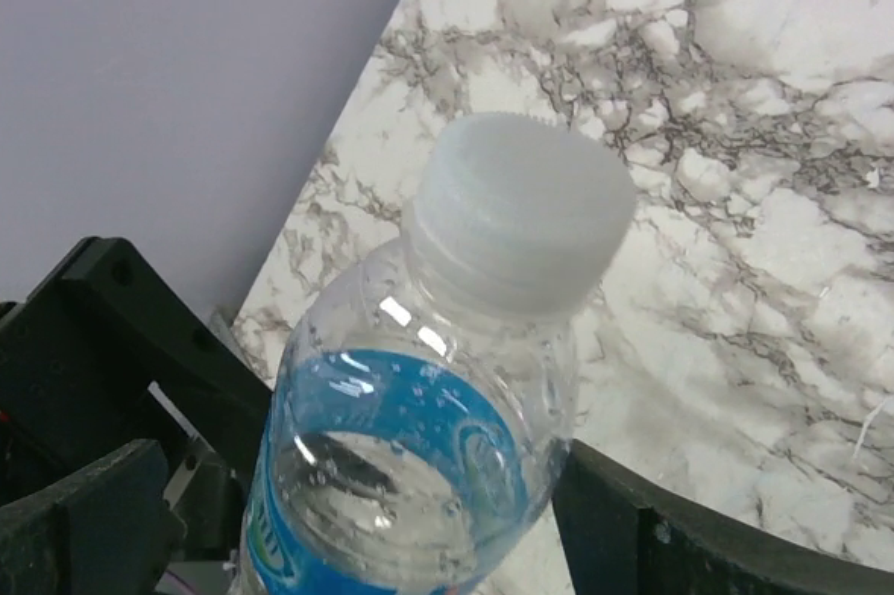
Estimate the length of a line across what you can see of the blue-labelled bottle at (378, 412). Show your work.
Real span ≈ 6.3 cm
Edge pixels: (277, 385), (562, 463)
Span in pixels = √((562 - 277)² + (463 - 385)²) = 295 px
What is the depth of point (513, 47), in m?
0.50
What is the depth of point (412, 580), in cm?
13.4
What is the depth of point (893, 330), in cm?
29.7
